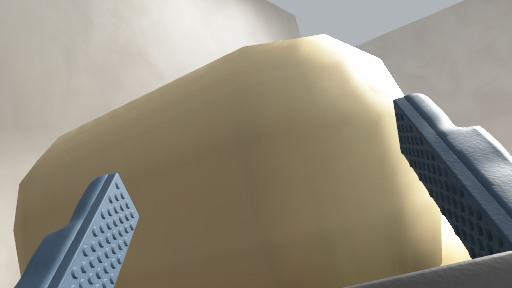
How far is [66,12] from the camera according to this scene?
182.7cm

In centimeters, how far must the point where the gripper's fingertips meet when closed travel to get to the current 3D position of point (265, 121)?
16.6

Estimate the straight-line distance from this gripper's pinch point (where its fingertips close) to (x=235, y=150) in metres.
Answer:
0.166

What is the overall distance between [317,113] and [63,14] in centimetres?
179.0

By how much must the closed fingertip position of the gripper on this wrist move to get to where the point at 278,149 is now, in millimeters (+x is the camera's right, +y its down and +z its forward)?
(15, -2, 155)

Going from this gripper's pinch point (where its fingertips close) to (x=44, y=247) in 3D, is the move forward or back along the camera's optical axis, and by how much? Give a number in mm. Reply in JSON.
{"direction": "back", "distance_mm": 32}

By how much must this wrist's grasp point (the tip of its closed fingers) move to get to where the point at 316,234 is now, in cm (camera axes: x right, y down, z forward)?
(4.0, 5.5, 14.5)

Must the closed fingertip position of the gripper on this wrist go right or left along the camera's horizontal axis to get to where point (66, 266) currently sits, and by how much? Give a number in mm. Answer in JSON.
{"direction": "left", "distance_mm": 48}

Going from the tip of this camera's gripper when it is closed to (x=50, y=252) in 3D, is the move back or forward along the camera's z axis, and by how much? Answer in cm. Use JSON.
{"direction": "back", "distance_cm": 3.5}

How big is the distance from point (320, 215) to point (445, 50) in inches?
198.41

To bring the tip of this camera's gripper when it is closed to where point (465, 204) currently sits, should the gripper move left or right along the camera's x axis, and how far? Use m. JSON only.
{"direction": "right", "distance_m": 0.045}

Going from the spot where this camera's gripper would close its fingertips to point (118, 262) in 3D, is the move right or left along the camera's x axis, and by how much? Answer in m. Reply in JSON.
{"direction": "left", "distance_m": 0.043}

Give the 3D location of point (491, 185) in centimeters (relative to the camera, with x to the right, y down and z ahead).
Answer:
(4.9, 0.9, 9.2)

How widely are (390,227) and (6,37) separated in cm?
165.7

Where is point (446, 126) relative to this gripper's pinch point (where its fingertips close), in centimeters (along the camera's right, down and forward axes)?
(5.0, -1.1, -3.4)

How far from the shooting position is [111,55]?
6.462ft

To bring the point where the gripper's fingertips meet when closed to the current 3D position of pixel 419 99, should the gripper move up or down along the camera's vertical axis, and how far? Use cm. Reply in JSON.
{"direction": "up", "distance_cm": 2.0}

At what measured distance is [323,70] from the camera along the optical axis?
325 millimetres

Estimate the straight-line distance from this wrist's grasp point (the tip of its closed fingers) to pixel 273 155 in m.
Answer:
0.156

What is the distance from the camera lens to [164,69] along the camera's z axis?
2.249 metres
